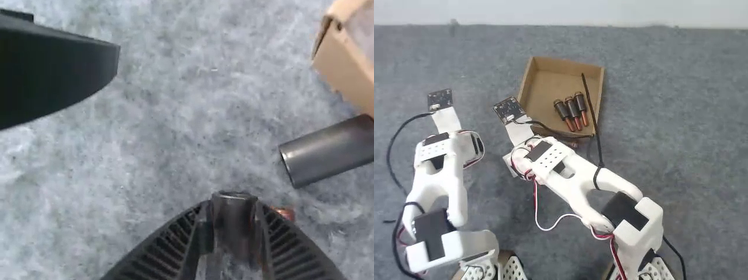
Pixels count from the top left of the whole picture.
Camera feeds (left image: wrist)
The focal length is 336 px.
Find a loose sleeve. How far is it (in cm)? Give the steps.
Position in the image: (334, 150)
Endpoints: (327, 128), (343, 171)
Apparent size = sqrt((343 - 327)**2 + (171 - 128)**2) = 46 px
True size ~ 1.8 cm
Distance = focal length * true size / apparent size = 336 * 1.8 / 46 = 13.1 cm
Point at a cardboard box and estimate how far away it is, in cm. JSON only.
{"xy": [349, 65], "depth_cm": 10.5}
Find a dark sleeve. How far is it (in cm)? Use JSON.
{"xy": [234, 220], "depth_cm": 12.1}
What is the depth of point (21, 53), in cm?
7.0
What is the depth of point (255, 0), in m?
0.145
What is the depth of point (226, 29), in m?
0.146
